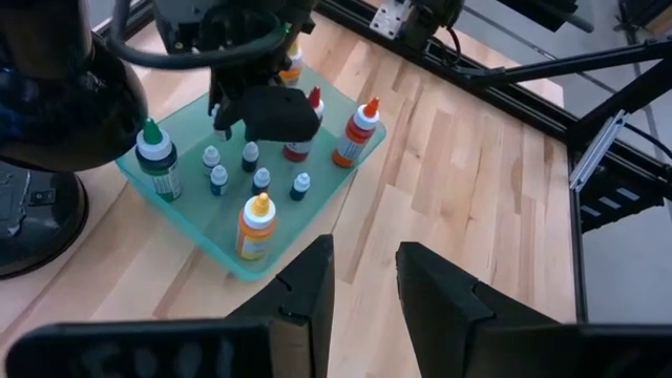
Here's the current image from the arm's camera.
Would it be wrong to say the gripper is to the left of the green cap located at (152, 137) in the wrist camera image?
yes

From the camera's angle, does the green cap located at (152, 137) head right if it's pushed away from the orange cap located at (372, 106)?
no

Packing a shelf left to right in the order shown in the photo, does the yellow cap located at (259, 206) go in after or before the red-labelled bottle located at (360, 127)?
before

In this photo, which way should my eyes move to go from the yellow cap located at (259, 206) to the red-labelled bottle located at (360, 127), left or right?
right

